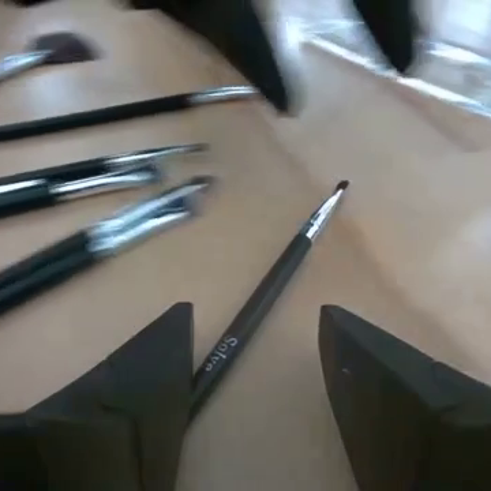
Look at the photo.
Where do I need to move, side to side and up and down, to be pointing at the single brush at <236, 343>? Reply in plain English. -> Lining the jaws up with the single brush at <236, 343> requires a translation of 0.6 cm left and 0.9 cm down.
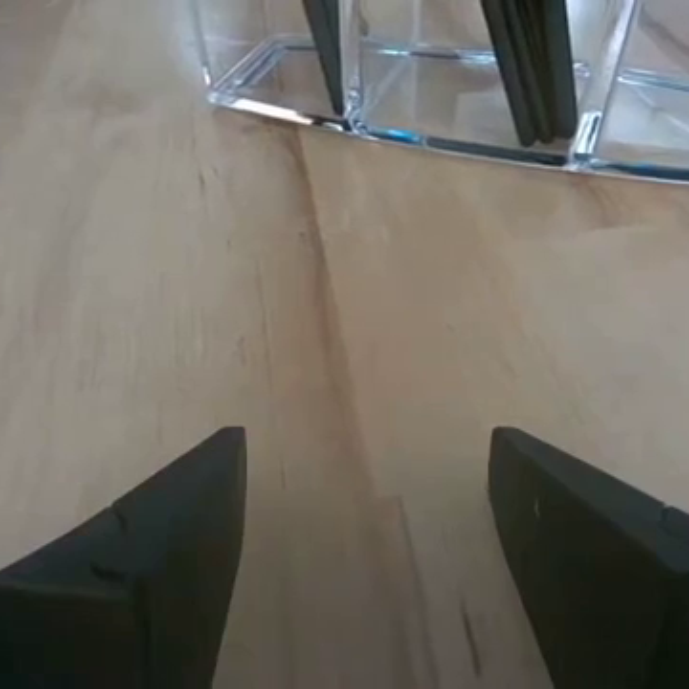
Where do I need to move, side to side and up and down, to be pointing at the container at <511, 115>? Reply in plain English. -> Lining the jaws up with the container at <511, 115> requires a translation of 4.8 cm right and 5.5 cm up.
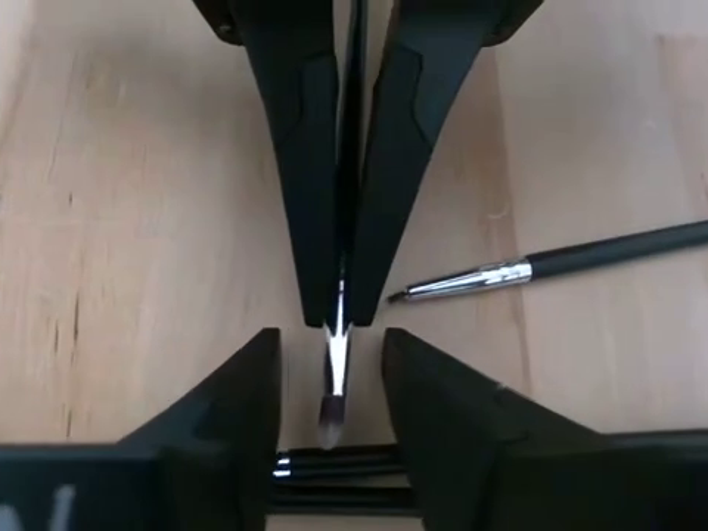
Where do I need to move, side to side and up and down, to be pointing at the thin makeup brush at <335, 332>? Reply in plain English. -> Lining the jaws up with the thin makeup brush at <335, 332> requires a translation of 0.1 cm left and 1.0 cm up.
